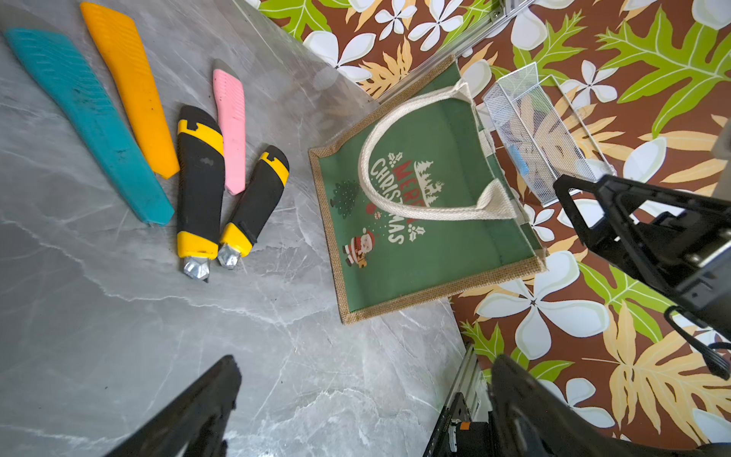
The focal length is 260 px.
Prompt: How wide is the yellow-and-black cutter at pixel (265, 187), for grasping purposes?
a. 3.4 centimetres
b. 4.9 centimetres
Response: a

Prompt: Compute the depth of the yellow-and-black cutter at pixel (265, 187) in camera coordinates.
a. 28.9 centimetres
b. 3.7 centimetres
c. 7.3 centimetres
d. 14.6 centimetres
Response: a

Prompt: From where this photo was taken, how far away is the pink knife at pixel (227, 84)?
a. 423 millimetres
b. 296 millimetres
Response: b

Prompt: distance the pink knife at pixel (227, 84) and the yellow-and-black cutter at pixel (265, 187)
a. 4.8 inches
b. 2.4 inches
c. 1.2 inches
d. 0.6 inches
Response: a

